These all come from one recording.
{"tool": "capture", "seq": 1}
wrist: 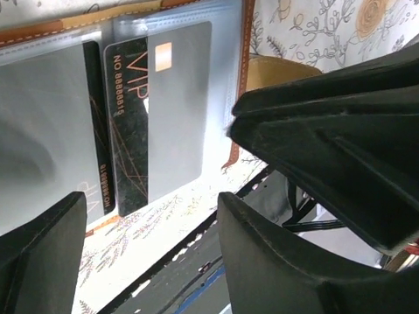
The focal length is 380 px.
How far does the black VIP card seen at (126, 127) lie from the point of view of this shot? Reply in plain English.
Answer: It's roughly 15.5 cm from the lens.
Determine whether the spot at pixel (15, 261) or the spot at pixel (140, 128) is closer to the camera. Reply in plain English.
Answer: The spot at pixel (15, 261) is closer.
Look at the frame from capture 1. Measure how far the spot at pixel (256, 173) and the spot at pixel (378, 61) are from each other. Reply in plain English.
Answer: About 13.0 cm, straight-line.
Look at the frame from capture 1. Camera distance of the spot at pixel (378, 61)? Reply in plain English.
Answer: It's roughly 16.8 cm from the lens.
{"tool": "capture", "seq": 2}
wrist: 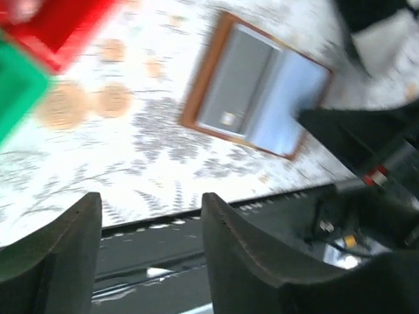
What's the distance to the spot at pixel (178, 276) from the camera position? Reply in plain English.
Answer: Somewhere near 39.9 cm.
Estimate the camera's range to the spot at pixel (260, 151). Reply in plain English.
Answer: The spot at pixel (260, 151) sits about 40.1 cm away.
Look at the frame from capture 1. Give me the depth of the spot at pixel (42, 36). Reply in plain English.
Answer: The camera is 11.9 cm from the spot at pixel (42, 36).
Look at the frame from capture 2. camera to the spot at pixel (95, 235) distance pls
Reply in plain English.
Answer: I'd estimate 12.7 cm.
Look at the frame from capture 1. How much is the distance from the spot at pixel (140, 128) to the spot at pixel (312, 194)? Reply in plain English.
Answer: approx 7.7 cm
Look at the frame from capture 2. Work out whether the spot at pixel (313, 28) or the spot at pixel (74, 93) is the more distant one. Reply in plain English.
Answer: Probably the spot at pixel (313, 28).
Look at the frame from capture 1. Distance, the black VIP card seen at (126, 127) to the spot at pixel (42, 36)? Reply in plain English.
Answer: Looks like 5.1 cm.
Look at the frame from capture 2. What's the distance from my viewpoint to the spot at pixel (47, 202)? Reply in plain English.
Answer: It's roughly 29.3 cm from the lens.
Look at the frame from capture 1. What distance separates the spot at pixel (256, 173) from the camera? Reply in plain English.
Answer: Around 28.1 cm.
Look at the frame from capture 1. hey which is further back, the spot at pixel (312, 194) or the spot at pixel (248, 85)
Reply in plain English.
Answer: It's the spot at pixel (248, 85).
